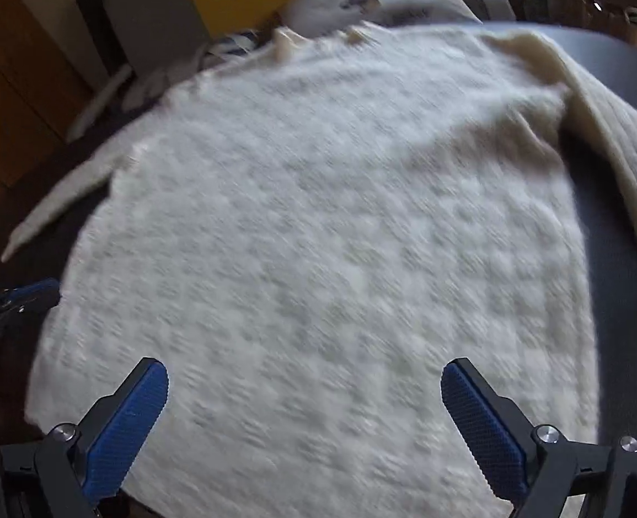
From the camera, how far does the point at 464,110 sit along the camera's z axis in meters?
0.22

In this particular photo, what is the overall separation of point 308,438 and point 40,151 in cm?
167.1

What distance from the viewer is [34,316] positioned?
0.895ft

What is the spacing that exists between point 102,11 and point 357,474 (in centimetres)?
161.8

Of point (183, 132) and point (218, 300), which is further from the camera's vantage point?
point (183, 132)

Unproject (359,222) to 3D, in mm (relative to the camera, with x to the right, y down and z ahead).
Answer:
(24, -22, 201)

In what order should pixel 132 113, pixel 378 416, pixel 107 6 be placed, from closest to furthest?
pixel 378 416
pixel 132 113
pixel 107 6

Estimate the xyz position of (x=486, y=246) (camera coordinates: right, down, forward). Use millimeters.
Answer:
(90, -7, 166)

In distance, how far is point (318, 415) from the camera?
0.487 ft

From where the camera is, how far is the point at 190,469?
0.490 ft

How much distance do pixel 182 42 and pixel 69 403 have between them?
1.21 metres

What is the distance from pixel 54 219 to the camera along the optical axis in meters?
0.39

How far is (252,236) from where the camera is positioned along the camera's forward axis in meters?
0.22

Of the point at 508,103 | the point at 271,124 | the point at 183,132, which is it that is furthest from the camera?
the point at 183,132

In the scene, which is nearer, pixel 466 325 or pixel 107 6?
pixel 466 325

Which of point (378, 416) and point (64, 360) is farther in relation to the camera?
point (64, 360)

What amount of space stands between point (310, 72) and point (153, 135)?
0.699 ft

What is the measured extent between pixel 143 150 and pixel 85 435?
383mm

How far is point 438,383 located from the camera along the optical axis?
0.14 metres

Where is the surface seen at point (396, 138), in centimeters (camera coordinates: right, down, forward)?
(5.8, -8.7, 23.2)

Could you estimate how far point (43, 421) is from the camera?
0.644 feet

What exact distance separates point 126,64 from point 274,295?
1.36 meters

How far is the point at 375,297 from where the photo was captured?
0.17 metres
